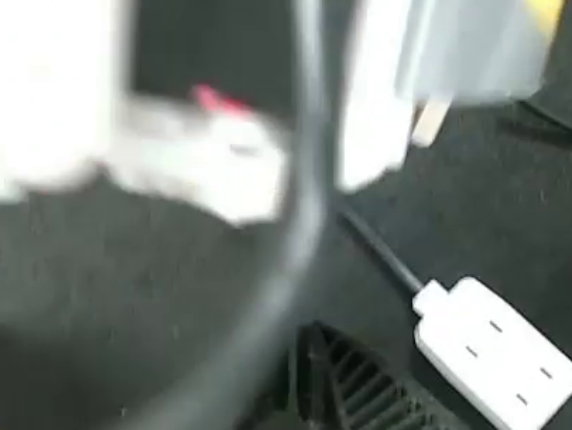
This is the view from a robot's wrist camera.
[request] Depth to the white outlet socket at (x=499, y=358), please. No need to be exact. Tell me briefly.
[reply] The estimated depth of the white outlet socket at (x=499, y=358) from the camera is 203 mm.
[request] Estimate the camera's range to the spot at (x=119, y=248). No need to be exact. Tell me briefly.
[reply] The depth of the spot at (x=119, y=248) is 234 mm.
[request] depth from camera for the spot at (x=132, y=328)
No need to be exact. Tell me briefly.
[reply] Relative to the camera, the spot at (x=132, y=328) sits at a depth of 226 mm.
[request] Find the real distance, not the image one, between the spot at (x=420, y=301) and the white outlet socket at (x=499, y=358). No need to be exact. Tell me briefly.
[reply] distance from the spot at (x=420, y=301) to the white outlet socket at (x=499, y=358) is roughly 31 mm
